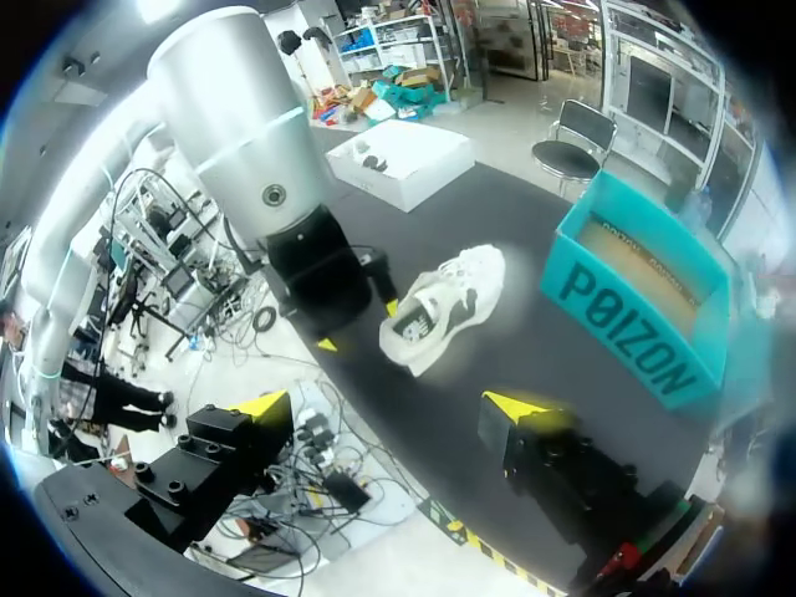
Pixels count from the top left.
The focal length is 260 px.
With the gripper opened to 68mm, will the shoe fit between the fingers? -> Nope
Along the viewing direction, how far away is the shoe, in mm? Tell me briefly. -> Looks like 404mm.
